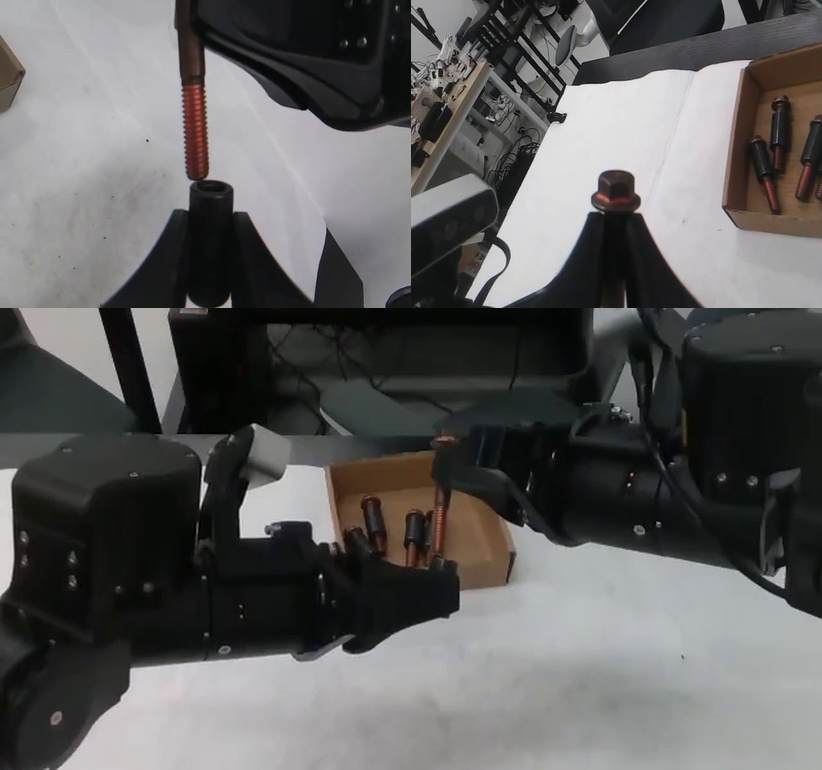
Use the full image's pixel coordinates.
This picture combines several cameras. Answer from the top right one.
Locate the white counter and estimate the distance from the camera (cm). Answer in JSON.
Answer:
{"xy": [655, 127], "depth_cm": 48.1}

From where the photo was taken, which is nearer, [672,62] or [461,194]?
[461,194]

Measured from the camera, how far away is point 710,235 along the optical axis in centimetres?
33.2

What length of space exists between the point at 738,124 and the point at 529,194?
399mm

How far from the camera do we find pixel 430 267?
16.7cm

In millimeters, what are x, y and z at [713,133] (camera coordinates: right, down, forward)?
(117, -8, 405)

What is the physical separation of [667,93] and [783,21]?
18.5 cm

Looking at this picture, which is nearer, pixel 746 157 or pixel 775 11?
pixel 746 157

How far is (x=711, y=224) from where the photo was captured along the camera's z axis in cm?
33.7

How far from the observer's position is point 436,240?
15.9cm

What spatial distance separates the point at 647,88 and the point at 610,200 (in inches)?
17.53

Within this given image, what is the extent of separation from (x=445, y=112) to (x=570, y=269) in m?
1.52

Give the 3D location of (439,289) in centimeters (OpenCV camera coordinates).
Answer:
(-9.7, 8.0, 17.1)

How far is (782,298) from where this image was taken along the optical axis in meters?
0.27

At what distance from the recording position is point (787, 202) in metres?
0.31

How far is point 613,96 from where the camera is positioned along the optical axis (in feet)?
1.90

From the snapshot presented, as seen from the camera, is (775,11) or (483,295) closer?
(483,295)

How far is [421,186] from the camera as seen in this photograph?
3.879ft
